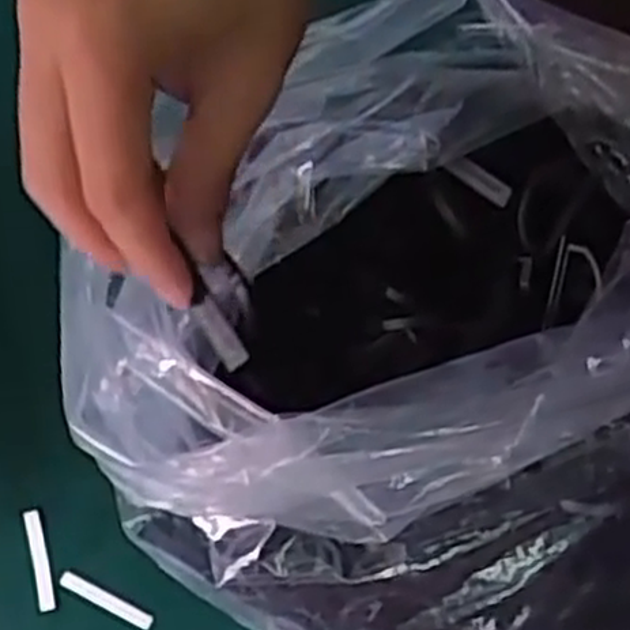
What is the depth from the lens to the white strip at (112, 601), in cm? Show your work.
Edge pixels: (60, 576), (152, 626)
Actual size across the line of sight: about 4.6 cm
Size in the image = sqrt((152 - 60)^2 + (626 - 576)^2) = 105 px
Focal length: about 1010 px
Depth = focal length * actual size / size in the image = 1010 * 4.6 / 105 = 44.2 cm
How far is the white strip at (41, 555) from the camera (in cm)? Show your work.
Edge pixels: (30, 509), (48, 612)
Actual size across the line of sight: about 4.7 cm
Size in the image = sqrt((48 - 30)^2 + (612 - 509)^2) = 105 px
Depth = focal length * actual size / size in the image = 1010 * 4.7 / 105 = 45.2 cm
